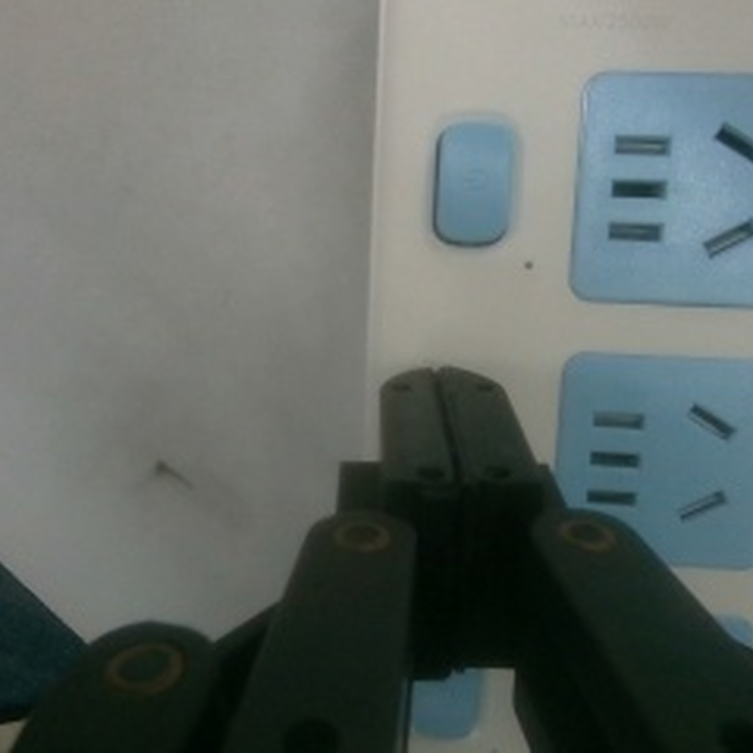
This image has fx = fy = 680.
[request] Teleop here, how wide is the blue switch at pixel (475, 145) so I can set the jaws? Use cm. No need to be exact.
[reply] It measures about 1 cm.
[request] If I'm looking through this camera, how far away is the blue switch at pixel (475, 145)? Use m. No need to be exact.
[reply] About 0.10 m from the camera.
